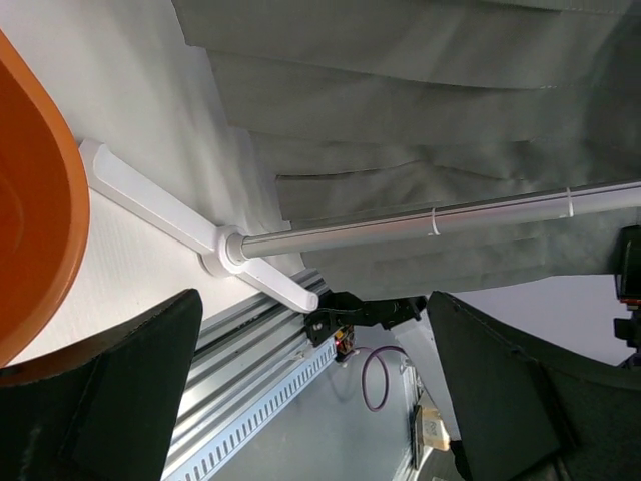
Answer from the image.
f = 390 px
<question>Tell me the distance from the viewpoint to the skirt at <421, 131>.</question>
<answer>33.7 cm</answer>
<question>From the camera's viewpoint, is the spot at <151, 141> closer in than the spot at <461, 349>? (yes/no)</question>
<answer>no</answer>
<question>How far does the camera sit from the spot at <367, 182>?</question>
<answer>38.1 cm</answer>
<question>What's the camera's distance to the spot at <415, 126>?</question>
<answer>33.6 cm</answer>
<question>How far does the skirt at <421, 131> sit from the spot at <372, 54>?</question>
<answer>8.2 cm</answer>
<question>What's the as-the-crow-flies distance from the spot at <306, 342> to the spot at <66, 140>?</question>
<answer>48.6 cm</answer>
<question>Compared to the spot at <372, 54>, how much farther from the lens is the spot at <306, 342>?</question>
<answer>31.7 cm</answer>
